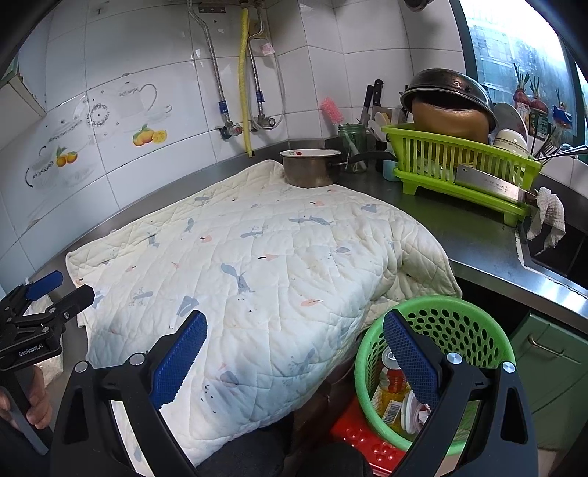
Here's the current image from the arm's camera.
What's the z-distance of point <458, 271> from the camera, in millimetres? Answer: The camera is 315 mm from point <458, 271>.
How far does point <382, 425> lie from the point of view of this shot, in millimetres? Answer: Roughly 192 mm.
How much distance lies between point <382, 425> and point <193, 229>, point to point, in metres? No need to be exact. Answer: Close to 0.55 m.
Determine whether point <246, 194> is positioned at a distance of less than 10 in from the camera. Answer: no
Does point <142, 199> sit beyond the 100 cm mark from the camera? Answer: no
